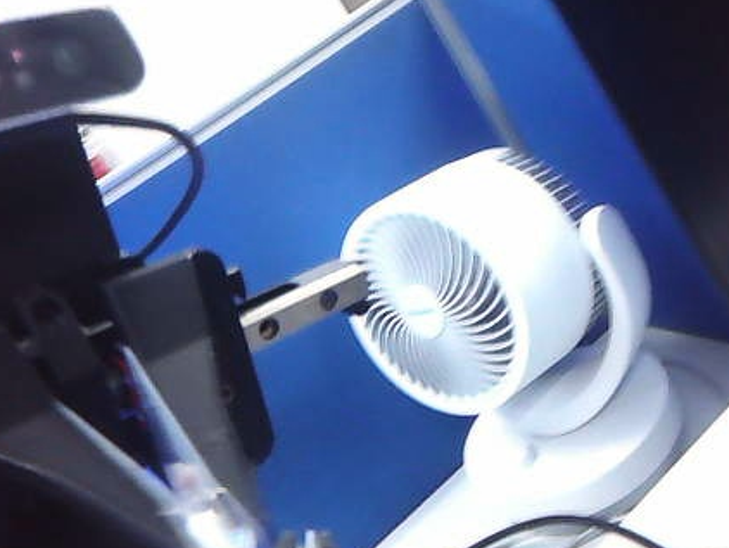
(1) How far off is point (370, 426) from whoever took this picture? Measure in cm.
Solution: approximately 78.8 centimetres
(2) Find the depth of point (562, 63). Measure in cm.
Solution: approximately 67.2 centimetres
(3) Determine whether point (16, 353) or point (508, 491) is closer to the camera.
Solution: point (16, 353)
(4) Give the depth of point (323, 433) relative to the camera. Measure in cm.
Solution: approximately 77.1 centimetres
(5) How far is point (529, 484) from where the picture was taken? Measure in cm.
Solution: approximately 68.5 centimetres
(6) Distance of point (394, 37) from the lens? Measure in cm.
Solution: approximately 76.3 centimetres
